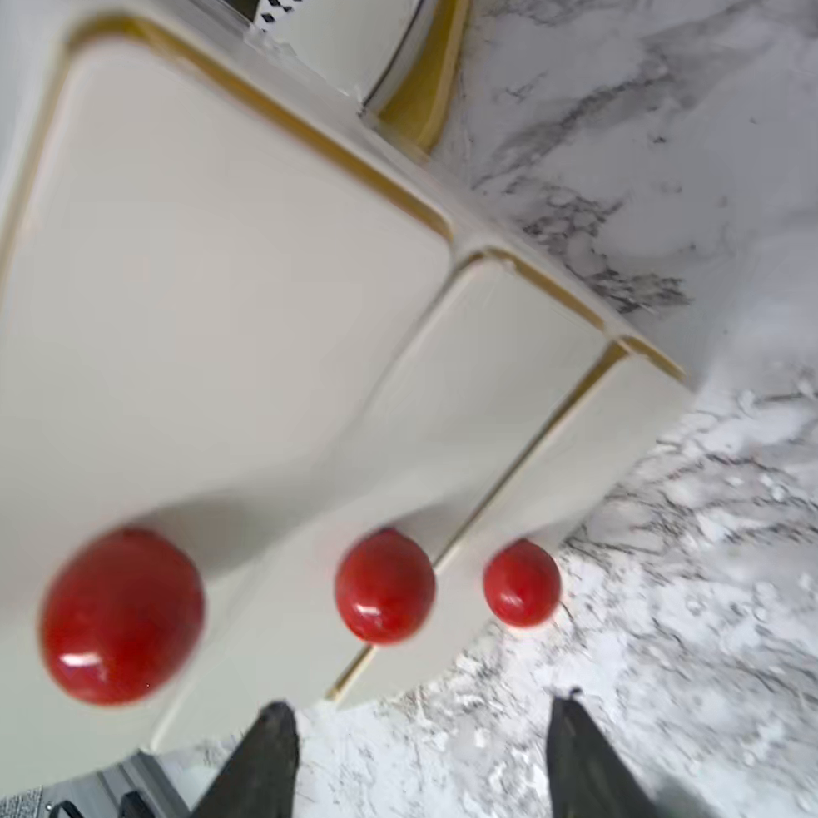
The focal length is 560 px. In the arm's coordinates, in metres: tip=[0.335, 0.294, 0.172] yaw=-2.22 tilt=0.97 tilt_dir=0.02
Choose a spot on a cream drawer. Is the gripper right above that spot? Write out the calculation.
Cream drawer: at (205, 299)
Going straight down, the gripper lands at: (707, 648)
Error right in the picture ~ -0.012 m
Error up in the picture ~ 0.066 m
Picture right, in the arm's axes = (cos(yaw), sin(yaw)) = (cos(-2.22), sin(-2.22)) = (-0.605, -0.797)
Picture up, in the arm's axes = (-sin(yaw), cos(yaw)) = (0.797, -0.605)
Move = error right * picture right + error up * picture up = -0.012 * (-0.605, -0.797) + 0.066 * (0.797, -0.605) = (0.060, -0.030) m
Target = tip + move = (0.335, 0.294) + (0.060, -0.030) = (0.395, 0.264) m
Distance to move = sqrt(0.060**2 + (-0.030)**2) = 0.067 m
Lined up (within 0.02 m)? 0.067 >= 0.02, so no
